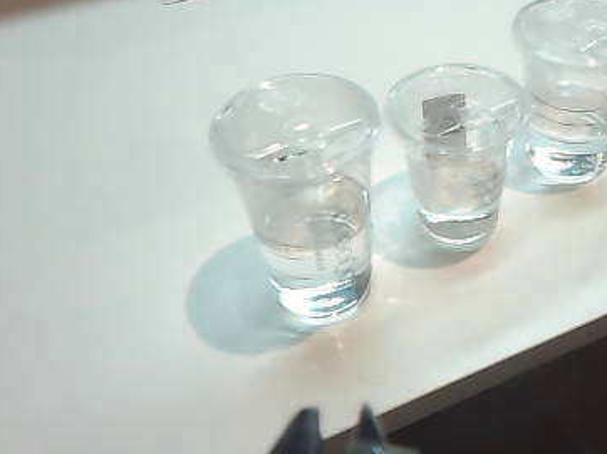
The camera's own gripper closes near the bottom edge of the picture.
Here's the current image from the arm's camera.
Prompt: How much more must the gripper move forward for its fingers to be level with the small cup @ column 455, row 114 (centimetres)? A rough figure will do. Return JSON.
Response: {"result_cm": 38}

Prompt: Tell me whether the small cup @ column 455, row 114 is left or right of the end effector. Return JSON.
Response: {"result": "right"}

